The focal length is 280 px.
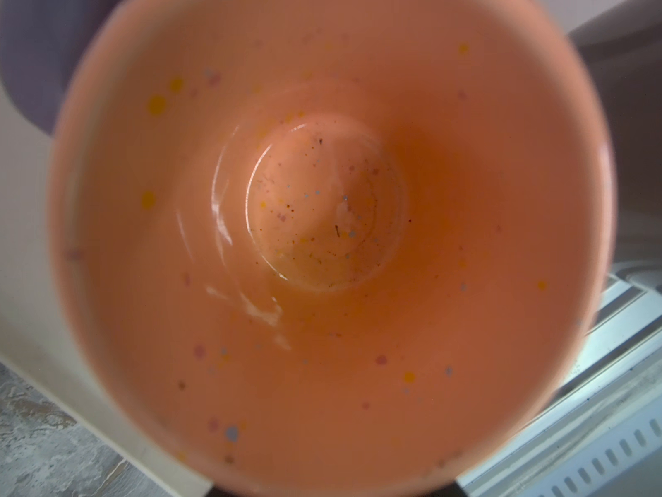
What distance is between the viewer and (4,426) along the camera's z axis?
156 millimetres

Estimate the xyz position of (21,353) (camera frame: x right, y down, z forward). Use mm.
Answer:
(-147, 46, 136)

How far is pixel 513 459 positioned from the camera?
7.35 inches

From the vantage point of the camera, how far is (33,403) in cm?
15.4

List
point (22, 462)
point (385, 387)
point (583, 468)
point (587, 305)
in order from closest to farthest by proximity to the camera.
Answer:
point (587, 305), point (385, 387), point (22, 462), point (583, 468)

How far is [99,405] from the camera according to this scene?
0.148 meters

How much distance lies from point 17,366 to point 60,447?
0.061 m

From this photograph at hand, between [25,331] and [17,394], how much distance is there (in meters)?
0.041

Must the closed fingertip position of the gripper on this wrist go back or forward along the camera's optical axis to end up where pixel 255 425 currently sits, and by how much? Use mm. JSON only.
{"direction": "back", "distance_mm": 30}

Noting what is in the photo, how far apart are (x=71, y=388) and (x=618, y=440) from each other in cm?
33.3

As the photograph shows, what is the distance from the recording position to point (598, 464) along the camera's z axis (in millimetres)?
192

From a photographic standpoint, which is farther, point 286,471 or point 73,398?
point 73,398

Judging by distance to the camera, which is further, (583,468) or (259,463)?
(583,468)

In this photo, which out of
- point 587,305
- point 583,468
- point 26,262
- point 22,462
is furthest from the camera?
point 583,468

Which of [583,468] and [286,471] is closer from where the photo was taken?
[286,471]

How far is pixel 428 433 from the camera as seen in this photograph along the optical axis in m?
0.062

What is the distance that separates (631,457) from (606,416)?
0.138 feet

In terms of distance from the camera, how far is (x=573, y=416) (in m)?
0.182

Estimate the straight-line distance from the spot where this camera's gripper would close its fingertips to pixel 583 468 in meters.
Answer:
0.220

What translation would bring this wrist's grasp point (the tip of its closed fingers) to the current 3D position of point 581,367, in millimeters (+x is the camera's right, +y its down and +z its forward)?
(157, 21, 79)

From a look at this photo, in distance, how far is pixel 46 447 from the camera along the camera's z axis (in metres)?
0.161

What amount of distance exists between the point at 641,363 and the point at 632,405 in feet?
0.096

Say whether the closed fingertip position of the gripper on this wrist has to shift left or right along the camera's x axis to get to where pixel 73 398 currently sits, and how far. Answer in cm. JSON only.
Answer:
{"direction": "left", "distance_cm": 12.9}

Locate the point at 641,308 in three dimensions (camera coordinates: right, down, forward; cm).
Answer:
(18.7, 3.4, 16.6)

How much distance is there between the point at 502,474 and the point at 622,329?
0.117 m

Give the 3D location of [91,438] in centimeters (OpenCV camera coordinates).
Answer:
(-13.6, 10.1, 16.2)

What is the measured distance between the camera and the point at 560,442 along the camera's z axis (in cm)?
18.6
